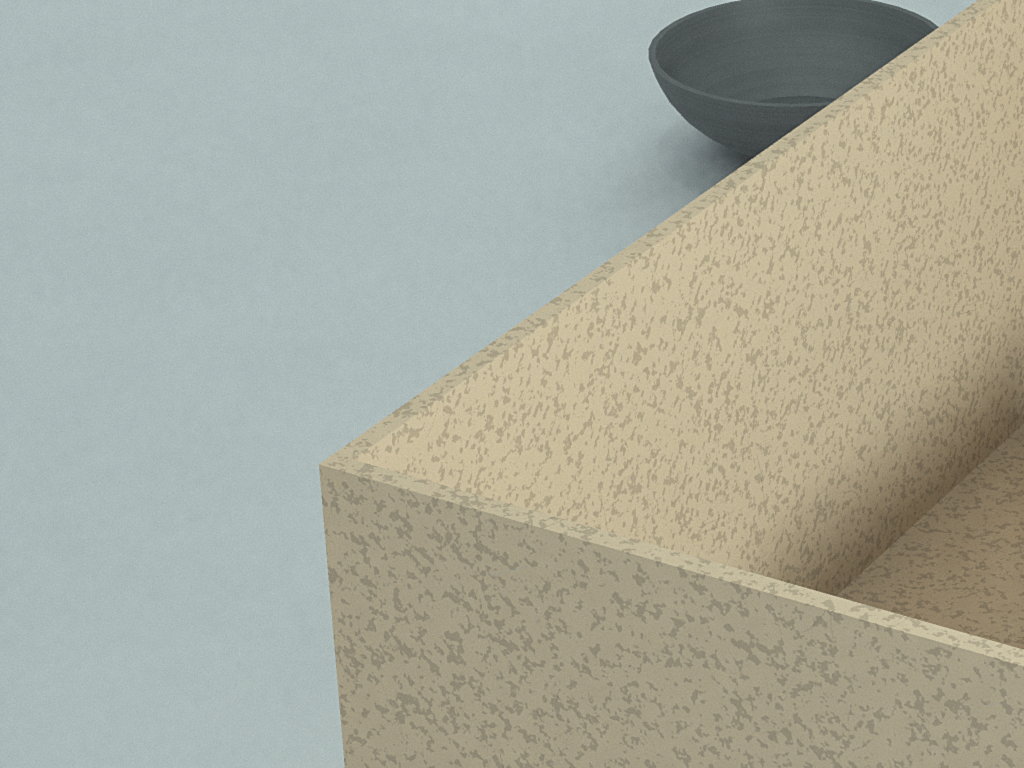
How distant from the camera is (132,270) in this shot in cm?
136.8

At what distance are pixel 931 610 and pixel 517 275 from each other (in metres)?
0.301

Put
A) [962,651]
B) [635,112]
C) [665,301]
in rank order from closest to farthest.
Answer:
[962,651], [665,301], [635,112]

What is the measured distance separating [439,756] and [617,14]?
2.515ft

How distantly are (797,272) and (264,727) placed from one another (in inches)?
8.51

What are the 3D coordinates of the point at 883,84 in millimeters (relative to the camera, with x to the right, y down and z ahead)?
(114, -92, 1059)

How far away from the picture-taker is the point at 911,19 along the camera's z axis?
4.803 ft

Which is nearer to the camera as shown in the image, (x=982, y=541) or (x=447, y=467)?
(x=447, y=467)

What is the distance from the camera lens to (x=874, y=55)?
1477 millimetres

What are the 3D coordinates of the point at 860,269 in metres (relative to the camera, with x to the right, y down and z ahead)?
(0.109, -0.036, 1.074)

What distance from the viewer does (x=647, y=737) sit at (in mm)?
831

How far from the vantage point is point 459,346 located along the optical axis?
4.242 ft

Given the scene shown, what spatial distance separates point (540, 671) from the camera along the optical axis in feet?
2.763

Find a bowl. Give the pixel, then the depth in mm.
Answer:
[774, 62], 1489 mm

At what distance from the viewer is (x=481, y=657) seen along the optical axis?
33.54 inches

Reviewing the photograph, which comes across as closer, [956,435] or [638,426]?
[638,426]

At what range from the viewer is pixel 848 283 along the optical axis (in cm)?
106.9

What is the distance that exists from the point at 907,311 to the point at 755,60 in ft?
1.301
